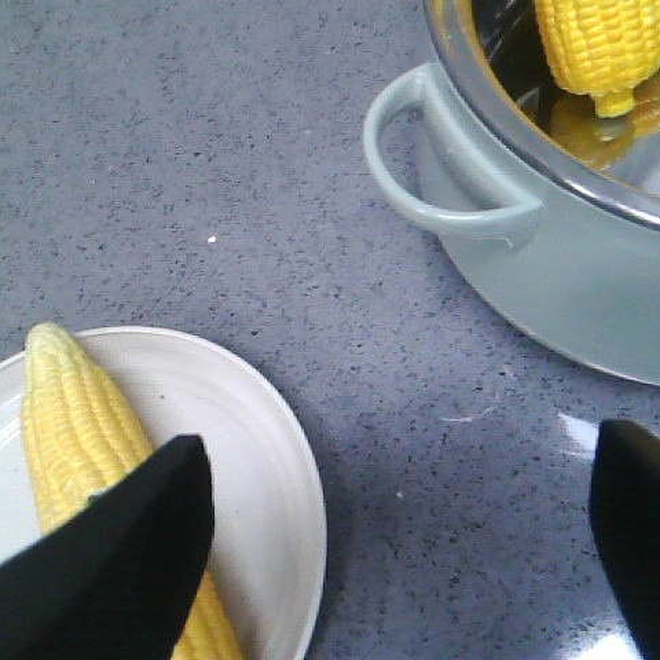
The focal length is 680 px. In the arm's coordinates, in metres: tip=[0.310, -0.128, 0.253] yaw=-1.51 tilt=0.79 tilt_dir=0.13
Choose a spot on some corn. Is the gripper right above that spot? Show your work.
Corn: at (604, 47)
Spot straight below the gripper: (422, 547)
Gap right in the picture: about 0.077 m
Gap up in the picture: about 0.184 m
Picture right, in the arm's axes = (cos(yaw), sin(yaw)) = (cos(-1.51), sin(-1.51)) = (0.061, -0.998)
Picture up, in the arm's axes = (-sin(yaw), cos(yaw)) = (0.998, 0.061)
Move = gap right * picture right + gap up * picture up = 0.077 * (0.061, -0.998) + 0.184 * (0.998, 0.061) = (0.188, -0.066) m
Goal = tip + move = (0.310, -0.128) + (0.188, -0.066) = (0.498, -0.194) m
Distance to move = sqrt(0.188^2 + (-0.066)^2) = 0.199 m
Lined up (within 0.02 m)? 0.199 >= 0.02, so no
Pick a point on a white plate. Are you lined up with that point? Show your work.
White plate: at (186, 385)
Spot straight below the gripper: (422, 547)
Gap right in the picture: about -0.110 m
Gap up in the picture: about 0.072 m
Picture right, in the arm's axes = (cos(yaw), sin(yaw)) = (cos(-1.51), sin(-1.51)) = (0.061, -0.998)
Picture up, in the arm's axes = (-sin(yaw), cos(yaw)) = (0.998, 0.061)
Move = gap right * picture right + gap up * picture up = -0.110 * (0.061, -0.998) + 0.072 * (0.998, 0.061) = (0.065, 0.114) m
Goal = tip + move = (0.310, -0.128) + (0.065, 0.114) = (0.375, -0.014) m
Distance to move = sqrt(0.065^2 + 0.114^2) = 0.131 m
Lined up (within 0.02 m)? 0.131 >= 0.02, so no
